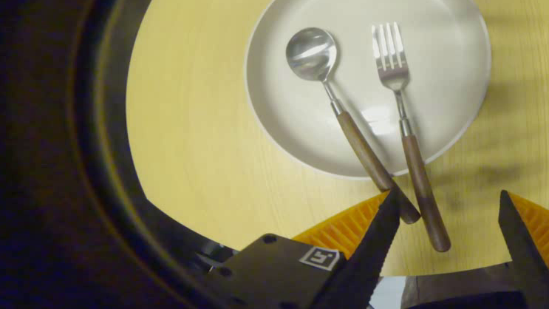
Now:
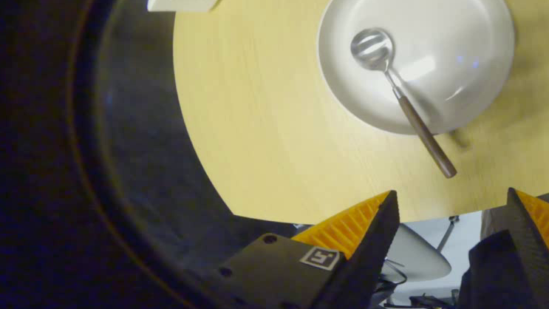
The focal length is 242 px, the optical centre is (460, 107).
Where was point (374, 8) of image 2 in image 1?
[332, 6]
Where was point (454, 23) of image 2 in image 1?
[419, 42]
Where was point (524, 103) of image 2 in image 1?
[483, 158]
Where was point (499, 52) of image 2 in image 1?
[469, 85]
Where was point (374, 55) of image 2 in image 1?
[311, 61]
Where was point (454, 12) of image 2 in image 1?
[423, 30]
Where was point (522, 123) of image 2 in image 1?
[476, 182]
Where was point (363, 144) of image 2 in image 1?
[272, 172]
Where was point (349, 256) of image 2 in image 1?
on the gripper
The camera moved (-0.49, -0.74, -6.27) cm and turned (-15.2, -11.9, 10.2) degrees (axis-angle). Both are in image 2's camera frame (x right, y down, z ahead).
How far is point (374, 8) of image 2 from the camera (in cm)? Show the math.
Same point in image 1: (332, 6)
Lens distortion: too large to triangulate
Estimated depth ~ 22.9 cm
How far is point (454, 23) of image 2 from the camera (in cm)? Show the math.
Same point in image 1: (419, 42)
Lens distortion: too large to triangulate
Estimated depth ~ 24.0 cm
